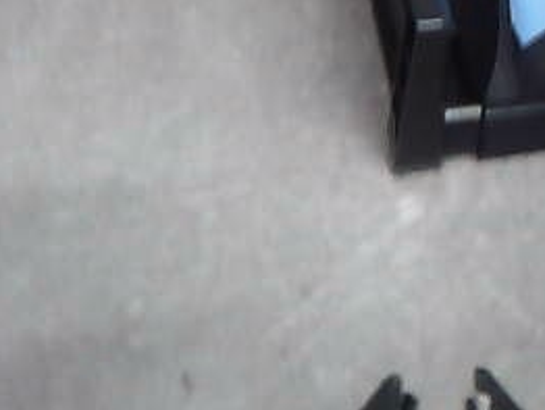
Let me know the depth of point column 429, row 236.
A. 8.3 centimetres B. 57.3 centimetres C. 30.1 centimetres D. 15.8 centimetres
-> C. 30.1 centimetres
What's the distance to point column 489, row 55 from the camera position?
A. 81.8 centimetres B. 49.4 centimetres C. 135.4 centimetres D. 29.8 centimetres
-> D. 29.8 centimetres
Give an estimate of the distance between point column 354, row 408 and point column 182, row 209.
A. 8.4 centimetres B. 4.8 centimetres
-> A. 8.4 centimetres
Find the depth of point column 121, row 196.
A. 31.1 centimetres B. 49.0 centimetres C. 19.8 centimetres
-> A. 31.1 centimetres
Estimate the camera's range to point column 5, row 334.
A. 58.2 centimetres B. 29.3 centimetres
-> B. 29.3 centimetres
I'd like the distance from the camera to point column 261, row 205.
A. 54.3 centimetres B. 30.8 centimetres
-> B. 30.8 centimetres
